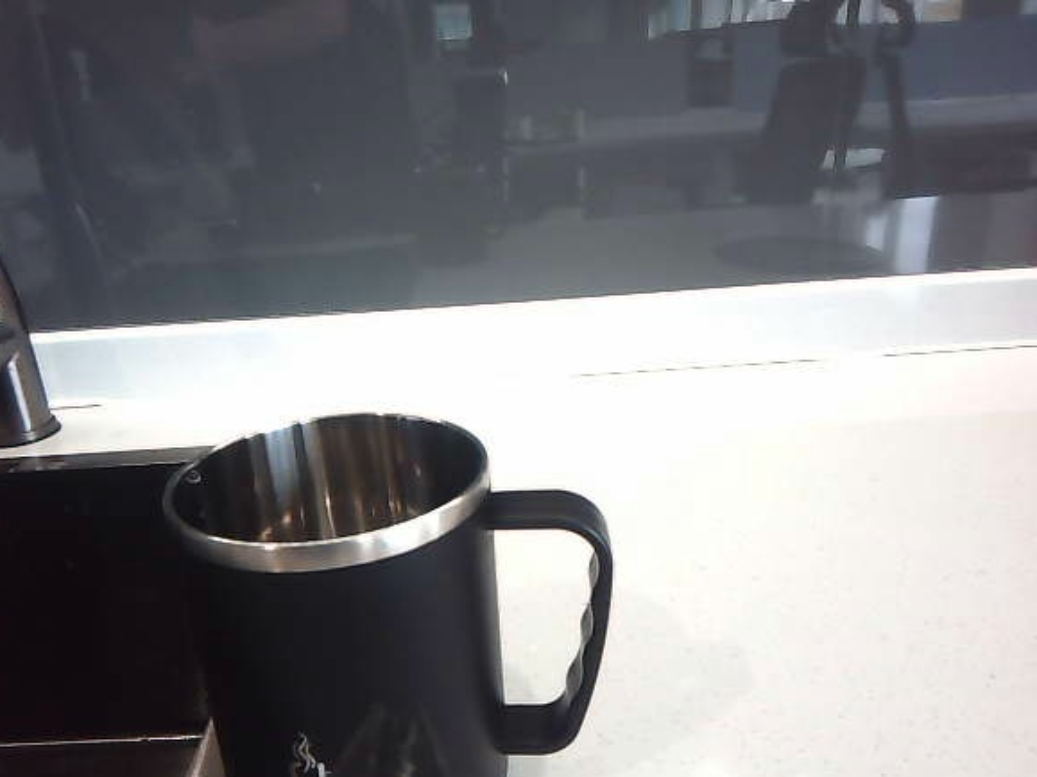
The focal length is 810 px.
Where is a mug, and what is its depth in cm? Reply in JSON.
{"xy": [328, 572], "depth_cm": 18.2}
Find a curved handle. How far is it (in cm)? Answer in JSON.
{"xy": [534, 729], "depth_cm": 24.3}
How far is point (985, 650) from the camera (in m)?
0.30
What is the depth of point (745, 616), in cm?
33.0
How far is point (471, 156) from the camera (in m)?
0.57
